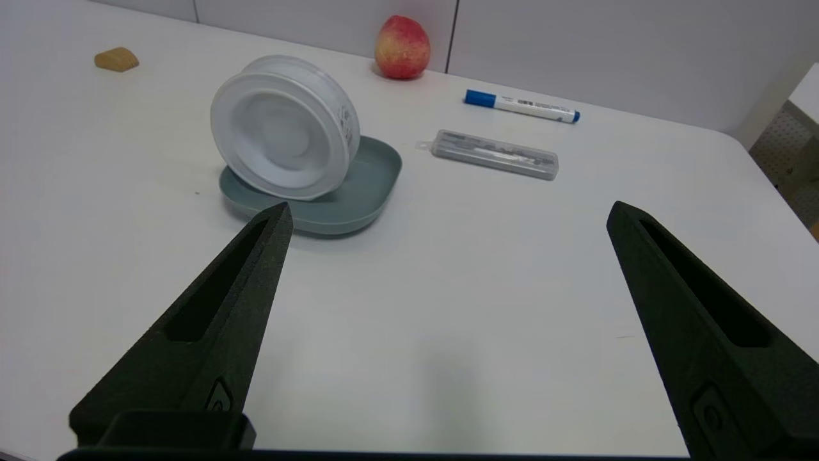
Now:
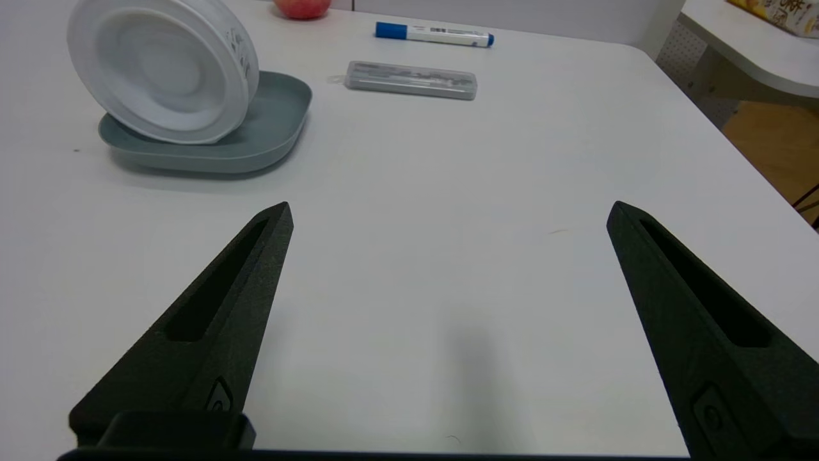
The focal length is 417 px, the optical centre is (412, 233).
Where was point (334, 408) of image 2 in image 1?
out of view
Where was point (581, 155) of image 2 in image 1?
hidden
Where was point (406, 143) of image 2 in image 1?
[484, 219]
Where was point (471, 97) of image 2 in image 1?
[550, 178]
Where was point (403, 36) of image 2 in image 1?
[491, 104]
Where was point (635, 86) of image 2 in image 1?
[725, 180]
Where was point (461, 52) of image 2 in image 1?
[545, 126]
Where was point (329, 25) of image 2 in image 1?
[423, 86]
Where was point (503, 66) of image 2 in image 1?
[586, 145]
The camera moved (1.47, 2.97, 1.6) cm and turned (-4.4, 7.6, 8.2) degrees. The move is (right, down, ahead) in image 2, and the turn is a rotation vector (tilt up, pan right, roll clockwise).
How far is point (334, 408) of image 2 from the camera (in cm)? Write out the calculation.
Same point in image 1: out of view, so can't triangulate
Estimated depth ≈ 18.2 cm
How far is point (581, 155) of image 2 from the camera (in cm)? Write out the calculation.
Same point in image 1: hidden, so can't triangulate
Estimated depth ≈ 36.0 cm
